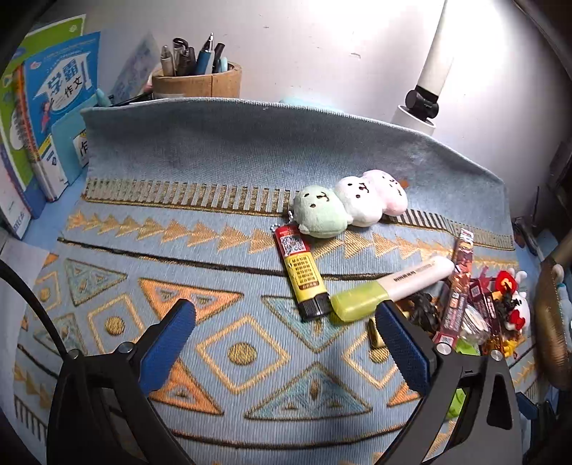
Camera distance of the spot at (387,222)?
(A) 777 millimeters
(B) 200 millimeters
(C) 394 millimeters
(B) 200 millimeters
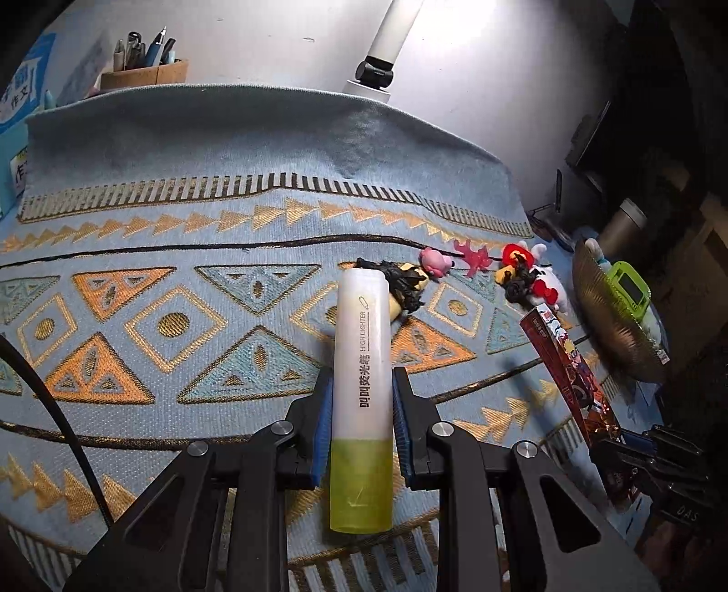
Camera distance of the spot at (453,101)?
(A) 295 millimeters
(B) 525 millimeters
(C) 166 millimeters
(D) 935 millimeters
(A) 295 millimeters
